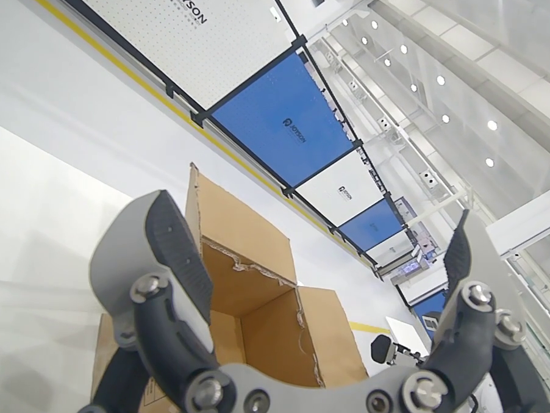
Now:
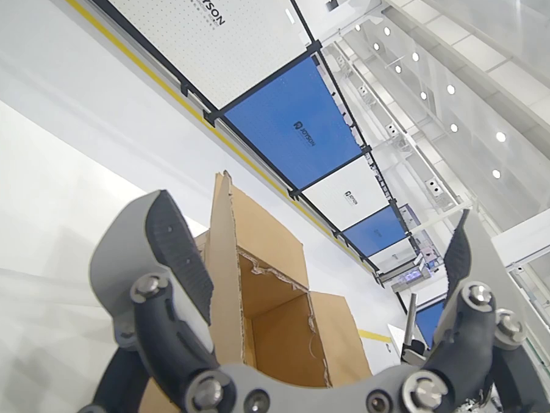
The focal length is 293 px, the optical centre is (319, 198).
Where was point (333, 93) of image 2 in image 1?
[322, 89]
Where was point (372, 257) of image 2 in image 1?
[369, 251]
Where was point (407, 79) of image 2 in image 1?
[397, 71]
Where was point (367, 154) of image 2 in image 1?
[359, 148]
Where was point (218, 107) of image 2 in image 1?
[205, 108]
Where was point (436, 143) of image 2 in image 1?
[428, 134]
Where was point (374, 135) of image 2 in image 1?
[366, 129]
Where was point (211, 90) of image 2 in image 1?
[197, 90]
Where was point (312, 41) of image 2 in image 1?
[297, 37]
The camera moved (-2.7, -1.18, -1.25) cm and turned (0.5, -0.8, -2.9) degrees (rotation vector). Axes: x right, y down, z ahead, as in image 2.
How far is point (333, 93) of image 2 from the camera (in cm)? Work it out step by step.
In image 1: (322, 89)
Lens distortion: small
Without the rotation = (322, 89) rotated by (-0.5, 0.8, 2.9) degrees = (332, 92)
Parallax in x = 332 − 333 = -1 px, too small to triangulate
Depth ≈ 270.1 cm
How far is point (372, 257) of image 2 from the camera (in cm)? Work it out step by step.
In image 1: (369, 251)
Lens distortion: small
Without the rotation = (369, 251) rotated by (-0.5, 0.8, 2.9) degrees = (370, 256)
Parallax in x = 370 − 372 = -2 px, too small to triangulate
Depth ≈ 551.1 cm
